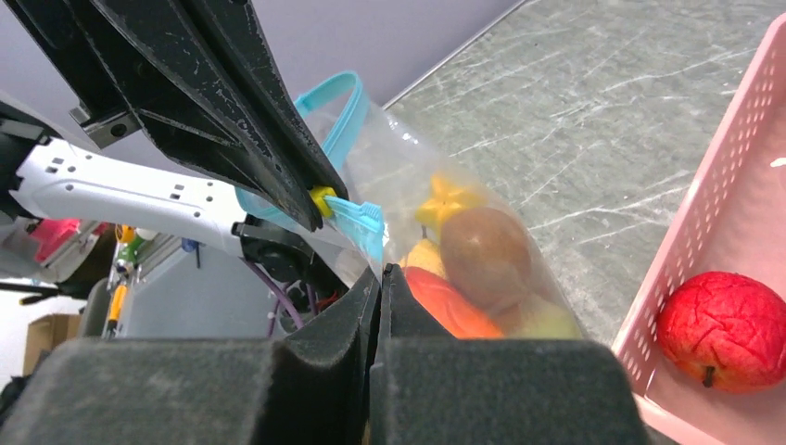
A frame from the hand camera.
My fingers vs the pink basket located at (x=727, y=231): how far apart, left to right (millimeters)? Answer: 251 mm right
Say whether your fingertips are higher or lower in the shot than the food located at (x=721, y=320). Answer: higher
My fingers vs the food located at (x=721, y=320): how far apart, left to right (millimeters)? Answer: 185 mm right
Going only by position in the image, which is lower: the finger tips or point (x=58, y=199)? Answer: the finger tips
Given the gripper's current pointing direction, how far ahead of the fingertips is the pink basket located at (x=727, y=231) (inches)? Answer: 4.2 in
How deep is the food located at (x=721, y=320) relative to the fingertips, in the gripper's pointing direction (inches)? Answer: 0.8 in
